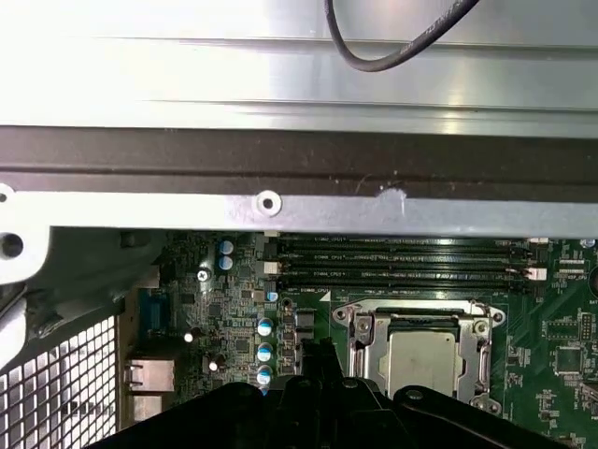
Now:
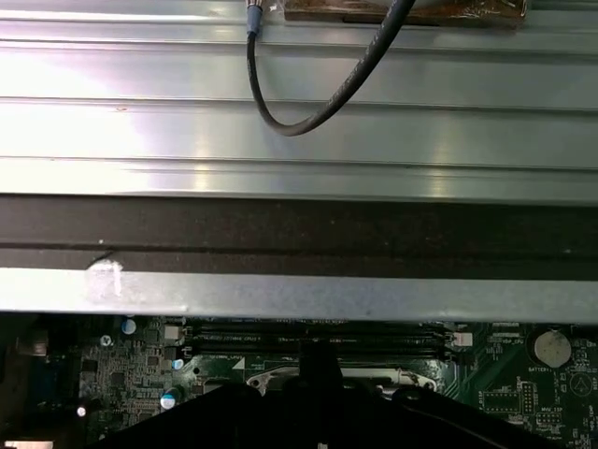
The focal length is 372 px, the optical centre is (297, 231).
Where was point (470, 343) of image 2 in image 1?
[544, 277]
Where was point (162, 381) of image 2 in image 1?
[255, 312]
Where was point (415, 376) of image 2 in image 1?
[487, 307]
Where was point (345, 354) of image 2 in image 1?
[423, 288]
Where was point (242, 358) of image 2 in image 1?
[328, 291]
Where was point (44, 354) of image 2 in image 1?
[157, 286]
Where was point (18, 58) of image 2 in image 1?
out of view
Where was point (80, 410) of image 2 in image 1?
[187, 336]
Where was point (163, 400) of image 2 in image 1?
[259, 328]
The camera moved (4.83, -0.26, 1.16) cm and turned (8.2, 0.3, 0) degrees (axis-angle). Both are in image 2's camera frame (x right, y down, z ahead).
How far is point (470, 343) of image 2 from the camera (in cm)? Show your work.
Match in image 1: (544, 277)
Lens distortion: small
Without the rotation = (544, 277) rotated by (-8.2, -0.3, 0) degrees = (548, 332)
Shift in x = 548 - 470 = 78 px
Pixels from centre = 548 - 297 = 251 px
Depth = (focal length × move right - pixels from centre × move ahead) / shift = (372 × 4.83 - 251 × 1.16) / 78 = (1796.76 - 291.16) / 78 = 1505.6 / 78 = 19.3 cm
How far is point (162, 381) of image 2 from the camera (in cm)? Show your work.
Match in image 1: (255, 312)
Lens distortion: small
Without the rotation = (255, 312) rotated by (-8.2, -0.3, 0) degrees = (251, 370)
Shift in x = 251 - 162 = 89 px
Pixels from centre = 251 - 297 = -46 px
Depth = (focal length × move right - pixels from centre × move ahead) / shift = (372 × 4.83 - (-46) × 1.16) / 89 = (1796.76 - (-53.36)) / 89 = 1850.12 / 89 = 20.8 cm
